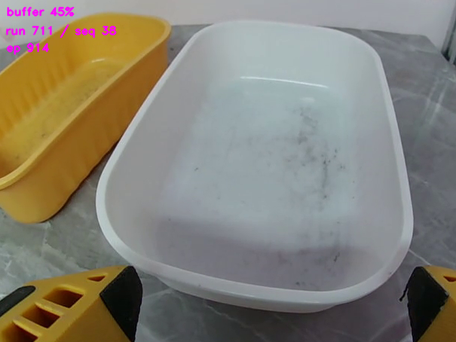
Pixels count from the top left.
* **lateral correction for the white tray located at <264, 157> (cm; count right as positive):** -0.8
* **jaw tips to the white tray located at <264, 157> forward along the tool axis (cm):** 15.7
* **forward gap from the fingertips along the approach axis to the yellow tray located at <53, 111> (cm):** 20.0
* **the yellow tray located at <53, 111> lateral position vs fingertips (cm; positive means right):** -23.7
